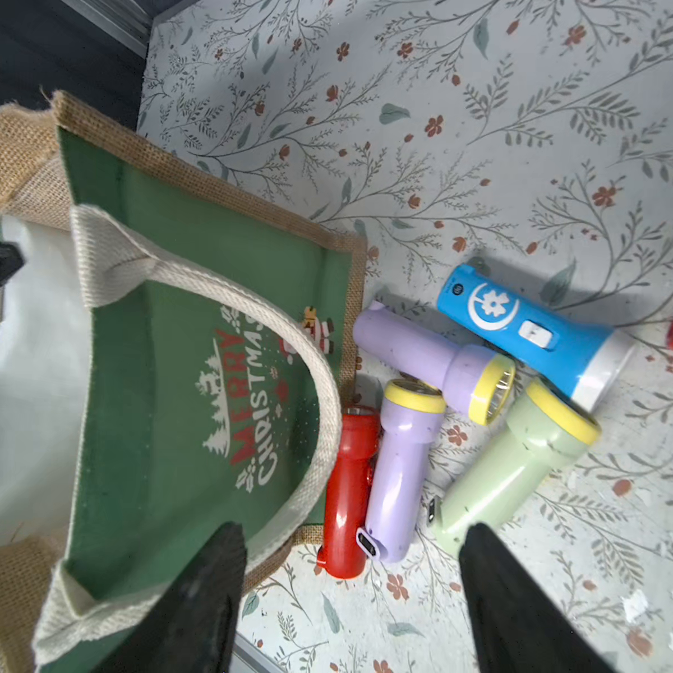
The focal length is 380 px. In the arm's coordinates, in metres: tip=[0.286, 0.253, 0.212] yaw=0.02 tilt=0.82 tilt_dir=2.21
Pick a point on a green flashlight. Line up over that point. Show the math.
Green flashlight: pixel (512, 466)
Where the gripper would land: (500, 462)
Gap right in the image ≈ 0.007 m
Gap up in the image ≈ -0.002 m
Image right, in the arm's axes = (cos(yaw), sin(yaw)) = (cos(0.02), sin(0.02)) = (1.000, 0.020)
Image up, in the arm's axes = (-sin(yaw), cos(yaw)) = (-0.020, 1.000)
Move = gap right × image right + gap up × image up = 0.007 × (1.000, 0.020) + (-0.002) × (-0.020, 1.000) = (0.007, -0.002) m
New position = tip + move = (0.286, 0.253) + (0.007, -0.002) = (0.293, 0.251) m
Length of the move = √(0.007² + (-0.002)²) = 0.007 m
Lined up to begin with (within 0.02 m)? 0.007 < 0.02, so yes
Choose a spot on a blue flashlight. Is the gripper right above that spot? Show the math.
Blue flashlight: pixel (529, 332)
Where the gripper would land: (500, 462)
Gap right in the image ≈ 0.021 m
Gap up in the image ≈ 0.072 m
Image right, in the arm's axes = (cos(yaw), sin(yaw)) = (cos(0.02), sin(0.02)) = (1.000, 0.020)
Image up, in the arm's axes = (-sin(yaw), cos(yaw)) = (-0.020, 1.000)
Move = gap right × image right + gap up × image up = 0.021 × (1.000, 0.020) + 0.072 × (-0.020, 1.000) = (0.020, 0.072) m
New position = tip + move = (0.286, 0.253) + (0.020, 0.072) = (0.306, 0.325) m
Length of the move = √(0.020² + 0.072²) = 0.075 m
Lined up (within 0.02 m)? 0.075 ≥ 0.02, so no
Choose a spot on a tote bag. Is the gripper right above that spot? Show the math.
Tote bag: pixel (185, 379)
Where the gripper would land: (500, 462)
Gap right in the image ≈ -0.114 m
Gap up in the image ≈ 0.042 m
Image right, in the arm's axes = (cos(yaw), sin(yaw)) = (cos(0.02), sin(0.02)) = (1.000, 0.020)
Image up, in the arm's axes = (-sin(yaw), cos(yaw)) = (-0.020, 1.000)
Move = gap right × image right + gap up × image up = -0.114 × (1.000, 0.020) + 0.042 × (-0.020, 1.000) = (-0.115, 0.040) m
New position = tip + move = (0.286, 0.253) + (-0.115, 0.040) = (0.171, 0.293) m
Length of the move = √((-0.115)² + 0.040²) = 0.122 m
Lined up (within 0.02 m)? 0.122 ≥ 0.02, so no
